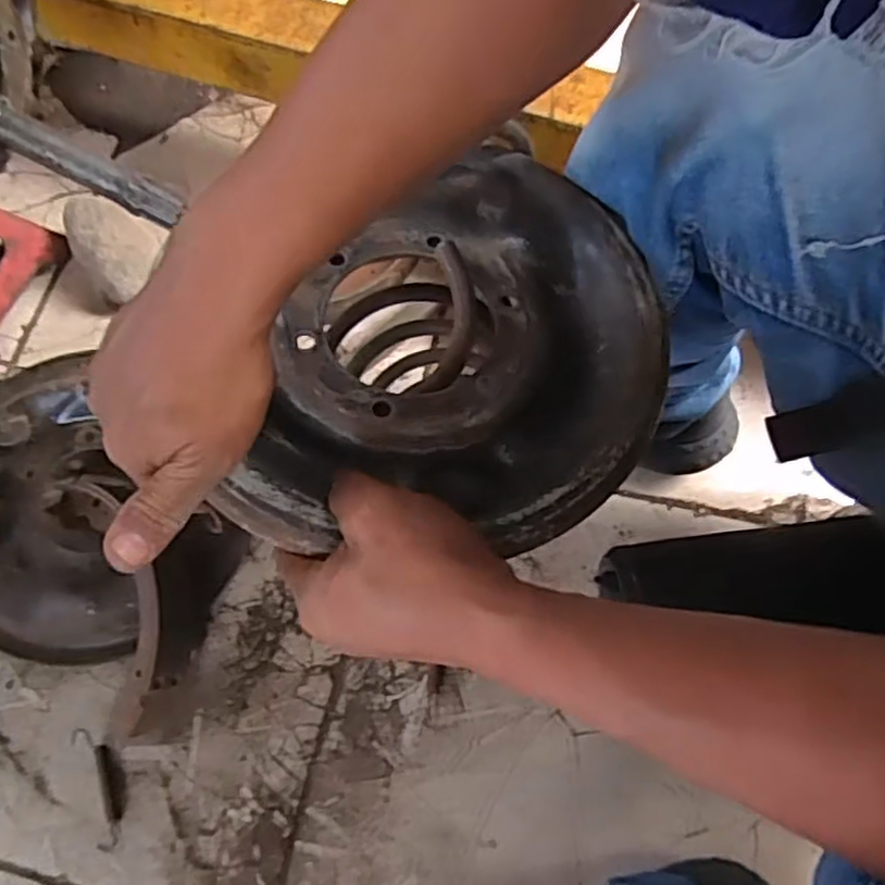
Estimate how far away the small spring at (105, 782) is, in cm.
59.5
